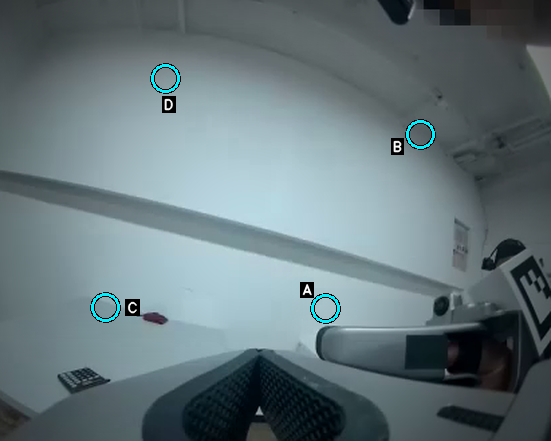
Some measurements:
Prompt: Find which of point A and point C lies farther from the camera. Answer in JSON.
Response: {"estimate": "point A"}

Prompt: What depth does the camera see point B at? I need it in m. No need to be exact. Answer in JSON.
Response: {"estimate_m": 1.64}

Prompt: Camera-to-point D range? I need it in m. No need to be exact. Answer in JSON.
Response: {"estimate_m": 1.07}

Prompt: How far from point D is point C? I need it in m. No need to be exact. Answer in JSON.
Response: {"estimate_m": 1.42}

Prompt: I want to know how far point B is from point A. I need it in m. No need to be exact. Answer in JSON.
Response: {"estimate_m": 1.74}

